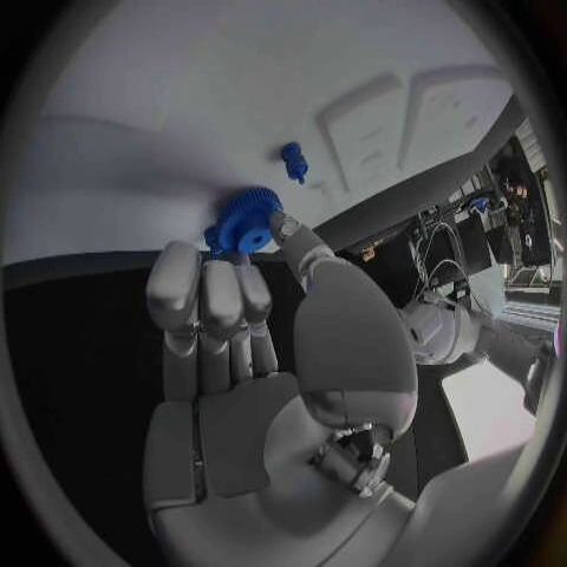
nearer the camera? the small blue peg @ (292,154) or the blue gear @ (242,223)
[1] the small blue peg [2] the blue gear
[1]
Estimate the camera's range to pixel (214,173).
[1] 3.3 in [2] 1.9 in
[1]
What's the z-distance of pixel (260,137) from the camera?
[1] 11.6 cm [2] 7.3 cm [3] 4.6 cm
[2]
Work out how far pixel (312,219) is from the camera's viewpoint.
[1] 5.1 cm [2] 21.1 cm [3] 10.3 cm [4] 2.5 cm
[2]
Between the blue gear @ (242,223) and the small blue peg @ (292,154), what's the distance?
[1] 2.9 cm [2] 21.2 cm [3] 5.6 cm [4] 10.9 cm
[3]
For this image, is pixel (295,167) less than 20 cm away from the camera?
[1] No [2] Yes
[2]
